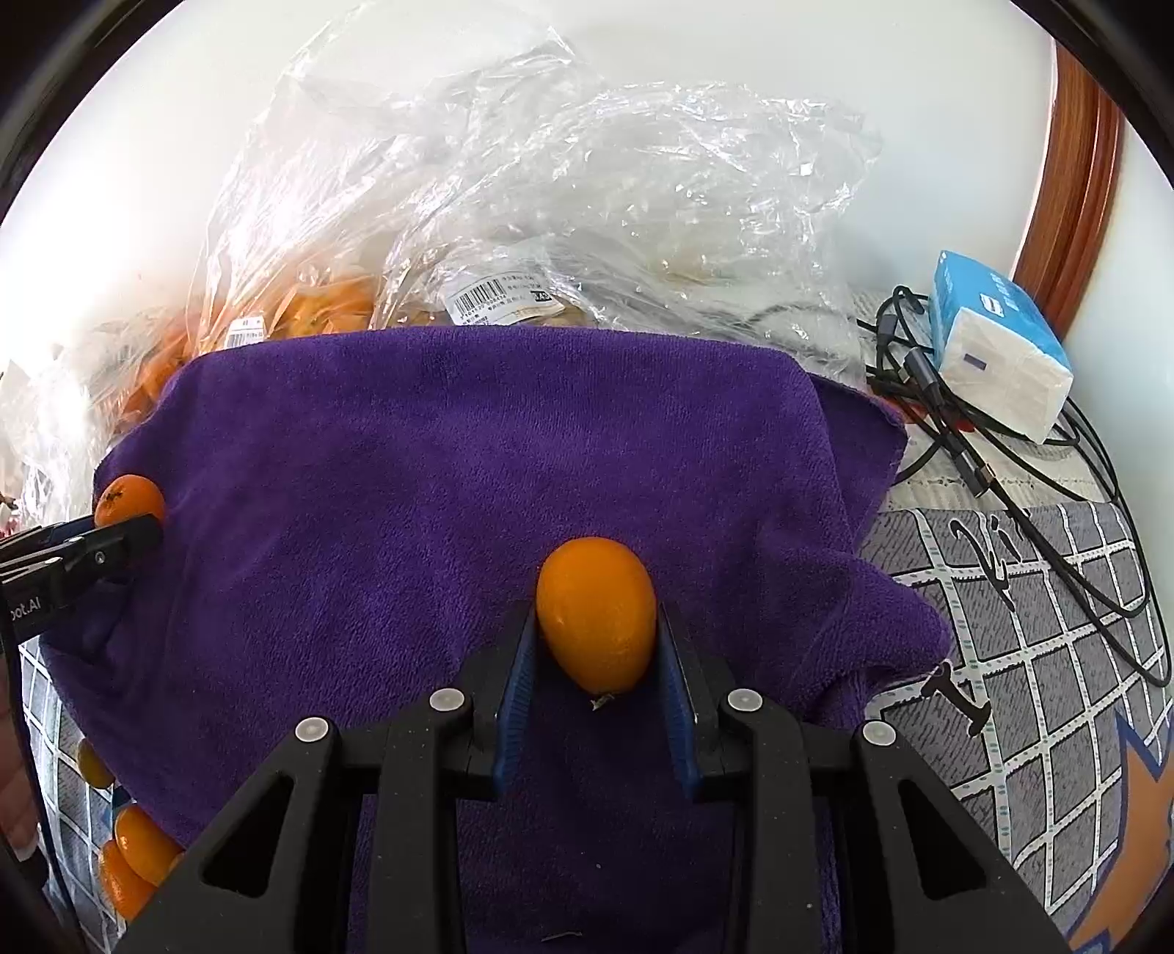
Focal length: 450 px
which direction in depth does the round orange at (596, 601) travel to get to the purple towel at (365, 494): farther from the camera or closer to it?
Farther
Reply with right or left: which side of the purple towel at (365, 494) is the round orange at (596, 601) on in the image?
Right
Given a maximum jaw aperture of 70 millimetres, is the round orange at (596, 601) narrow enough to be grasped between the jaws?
Yep
